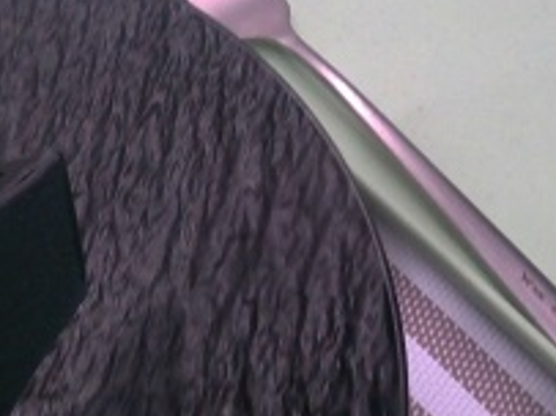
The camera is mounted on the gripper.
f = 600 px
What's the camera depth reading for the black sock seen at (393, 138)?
No black sock visible.
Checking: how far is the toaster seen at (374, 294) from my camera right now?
Not in this picture.
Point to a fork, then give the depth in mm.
(403, 157), 163 millimeters
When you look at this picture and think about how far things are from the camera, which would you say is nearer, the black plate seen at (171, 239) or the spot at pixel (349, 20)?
The black plate seen at (171, 239).
